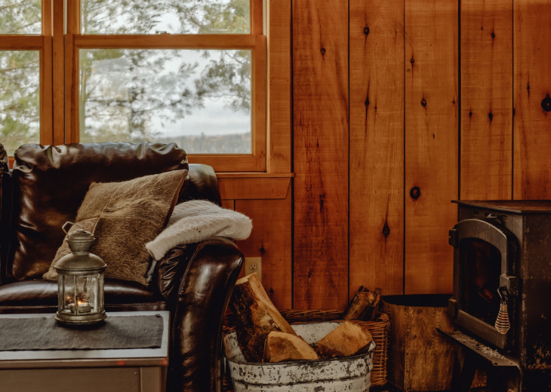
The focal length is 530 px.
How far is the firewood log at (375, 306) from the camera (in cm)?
230.7
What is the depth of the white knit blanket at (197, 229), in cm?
171.8
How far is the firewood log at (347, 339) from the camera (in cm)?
190.2
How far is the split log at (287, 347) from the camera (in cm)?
177.2
